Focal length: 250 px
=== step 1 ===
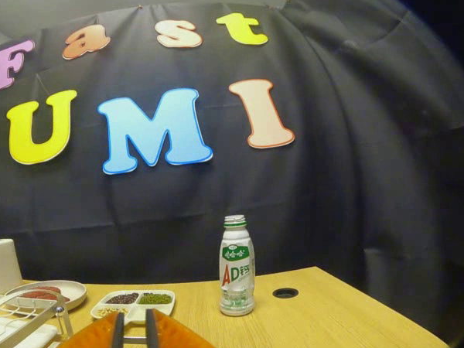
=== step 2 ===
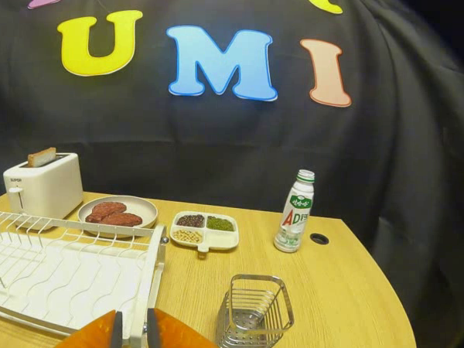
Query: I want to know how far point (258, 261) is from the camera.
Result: 18.9 inches
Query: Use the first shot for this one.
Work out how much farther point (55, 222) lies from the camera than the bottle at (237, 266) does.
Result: 10.3 inches
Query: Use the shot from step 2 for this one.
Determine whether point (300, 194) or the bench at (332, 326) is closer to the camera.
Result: the bench at (332, 326)
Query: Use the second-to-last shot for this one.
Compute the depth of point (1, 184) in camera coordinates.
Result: 23.9 inches
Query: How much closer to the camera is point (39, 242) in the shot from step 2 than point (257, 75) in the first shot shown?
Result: 20.1 inches
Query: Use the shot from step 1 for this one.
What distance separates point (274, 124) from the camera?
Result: 33.2 inches
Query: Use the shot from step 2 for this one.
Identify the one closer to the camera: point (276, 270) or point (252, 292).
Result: point (252, 292)
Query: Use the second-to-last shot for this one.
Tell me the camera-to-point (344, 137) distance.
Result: 32.9 inches
